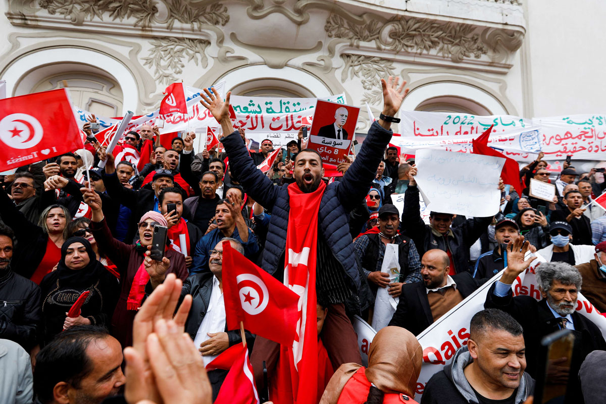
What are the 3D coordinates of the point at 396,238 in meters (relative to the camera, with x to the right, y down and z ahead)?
(0.82, 0.32, 4.12)

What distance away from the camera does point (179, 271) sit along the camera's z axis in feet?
12.0

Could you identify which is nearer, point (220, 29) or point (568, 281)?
point (568, 281)

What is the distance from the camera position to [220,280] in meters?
3.42

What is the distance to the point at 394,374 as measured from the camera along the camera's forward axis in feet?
6.90

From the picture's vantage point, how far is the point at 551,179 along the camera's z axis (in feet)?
30.1

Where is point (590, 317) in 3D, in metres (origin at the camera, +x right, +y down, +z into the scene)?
(1.98, 0.80, 3.25)

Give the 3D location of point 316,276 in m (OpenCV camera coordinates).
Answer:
(0.09, 0.48, 3.00)

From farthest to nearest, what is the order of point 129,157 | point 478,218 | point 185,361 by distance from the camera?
point 129,157 → point 478,218 → point 185,361

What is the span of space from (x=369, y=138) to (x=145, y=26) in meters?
9.35

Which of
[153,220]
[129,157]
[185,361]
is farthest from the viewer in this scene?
[129,157]

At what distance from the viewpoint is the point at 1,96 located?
4.71 metres

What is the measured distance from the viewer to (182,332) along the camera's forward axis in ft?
3.14

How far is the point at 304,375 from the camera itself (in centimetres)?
266

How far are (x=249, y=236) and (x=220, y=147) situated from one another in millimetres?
4524

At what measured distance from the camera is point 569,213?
5.84 meters

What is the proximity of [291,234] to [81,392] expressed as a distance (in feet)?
4.99

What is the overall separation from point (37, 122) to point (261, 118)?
14.6 feet

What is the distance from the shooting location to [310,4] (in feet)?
35.7

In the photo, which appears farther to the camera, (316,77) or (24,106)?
(316,77)

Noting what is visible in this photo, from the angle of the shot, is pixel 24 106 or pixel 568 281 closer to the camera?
pixel 568 281

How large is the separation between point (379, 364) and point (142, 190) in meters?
3.77

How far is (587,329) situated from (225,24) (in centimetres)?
1005
